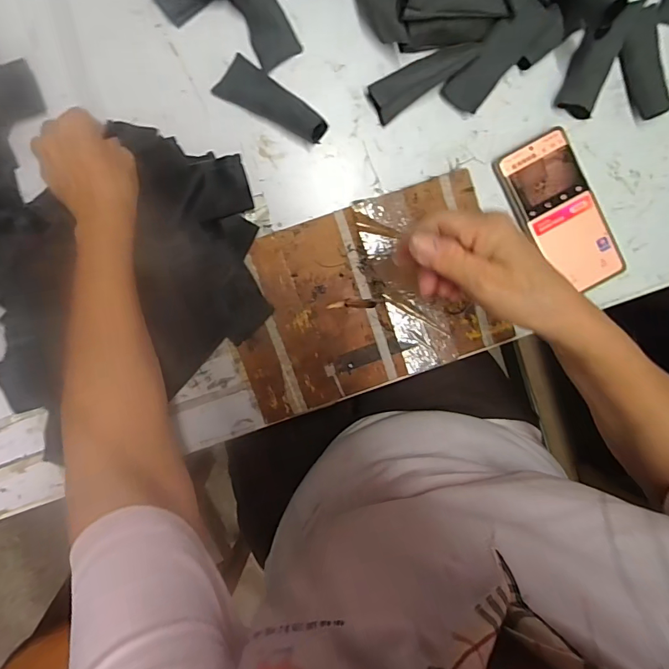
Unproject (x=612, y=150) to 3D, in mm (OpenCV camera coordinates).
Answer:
(282, -187, 448)

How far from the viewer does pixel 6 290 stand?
1.325ft

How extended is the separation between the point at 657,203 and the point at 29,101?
2.025 feet

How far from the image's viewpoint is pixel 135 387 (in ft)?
1.01

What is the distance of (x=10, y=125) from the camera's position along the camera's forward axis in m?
0.41

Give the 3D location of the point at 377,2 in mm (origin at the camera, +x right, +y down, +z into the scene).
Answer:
(38, -290, 385)

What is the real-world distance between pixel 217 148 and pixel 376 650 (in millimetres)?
416

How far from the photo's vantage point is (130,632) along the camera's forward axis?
21.2 centimetres

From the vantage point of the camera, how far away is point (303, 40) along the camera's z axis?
1.384ft

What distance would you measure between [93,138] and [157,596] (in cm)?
32.6

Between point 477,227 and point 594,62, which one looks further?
point 594,62

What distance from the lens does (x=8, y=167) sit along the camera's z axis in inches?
15.97

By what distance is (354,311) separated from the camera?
0.44 m

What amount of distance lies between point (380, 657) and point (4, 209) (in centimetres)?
46.0

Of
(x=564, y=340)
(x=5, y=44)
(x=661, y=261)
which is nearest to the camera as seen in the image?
(x=564, y=340)

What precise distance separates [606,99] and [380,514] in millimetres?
445

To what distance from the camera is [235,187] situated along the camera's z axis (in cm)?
42.0

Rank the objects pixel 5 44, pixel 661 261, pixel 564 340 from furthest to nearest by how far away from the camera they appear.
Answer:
pixel 661 261, pixel 5 44, pixel 564 340

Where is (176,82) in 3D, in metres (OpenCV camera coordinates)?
(-0.151, -0.240, 0.421)

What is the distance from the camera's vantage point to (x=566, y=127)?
44.2 cm

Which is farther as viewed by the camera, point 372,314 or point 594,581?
point 372,314

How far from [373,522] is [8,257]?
391 mm

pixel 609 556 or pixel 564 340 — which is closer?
pixel 609 556
